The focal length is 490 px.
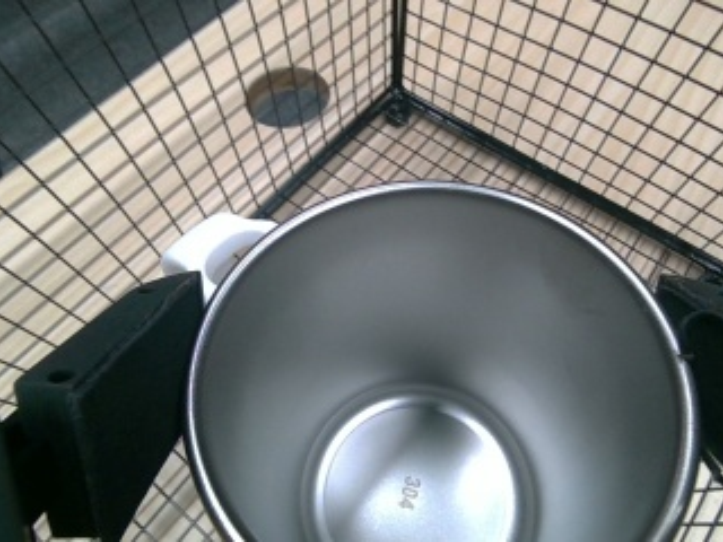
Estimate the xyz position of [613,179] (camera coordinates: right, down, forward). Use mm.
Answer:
(122, -44, 231)

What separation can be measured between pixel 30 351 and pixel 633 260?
10.95 inches

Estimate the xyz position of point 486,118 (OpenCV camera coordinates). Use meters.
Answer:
(0.071, -0.086, 0.274)

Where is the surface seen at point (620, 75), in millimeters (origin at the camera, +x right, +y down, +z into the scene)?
(156, -118, 288)

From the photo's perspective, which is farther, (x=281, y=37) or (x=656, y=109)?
(x=281, y=37)

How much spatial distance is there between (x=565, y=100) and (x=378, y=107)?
0.11m

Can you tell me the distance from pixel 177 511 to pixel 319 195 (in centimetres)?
15.3

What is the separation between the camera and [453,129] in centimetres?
26.5

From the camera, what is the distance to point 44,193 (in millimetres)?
264

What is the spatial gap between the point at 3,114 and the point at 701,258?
4.730 feet

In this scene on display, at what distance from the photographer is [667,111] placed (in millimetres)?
269

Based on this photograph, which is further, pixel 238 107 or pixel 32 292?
pixel 238 107

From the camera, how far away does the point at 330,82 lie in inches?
11.66

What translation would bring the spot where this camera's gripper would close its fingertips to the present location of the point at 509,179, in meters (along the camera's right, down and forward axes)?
(0.062, -0.055, 0.138)

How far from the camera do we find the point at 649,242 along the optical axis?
0.23 meters

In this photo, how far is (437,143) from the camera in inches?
10.43

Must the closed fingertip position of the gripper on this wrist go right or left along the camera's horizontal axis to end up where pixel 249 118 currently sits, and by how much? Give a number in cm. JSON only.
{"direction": "left", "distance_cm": 7.9}

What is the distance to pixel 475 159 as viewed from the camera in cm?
25.8

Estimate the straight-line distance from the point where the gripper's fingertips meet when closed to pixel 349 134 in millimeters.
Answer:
172

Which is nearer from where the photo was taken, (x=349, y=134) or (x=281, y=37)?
(x=349, y=134)

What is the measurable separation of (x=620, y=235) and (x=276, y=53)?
0.23 meters

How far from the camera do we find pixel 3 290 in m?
0.24

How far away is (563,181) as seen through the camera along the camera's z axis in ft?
0.80

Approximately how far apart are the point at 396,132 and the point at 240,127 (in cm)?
8.8
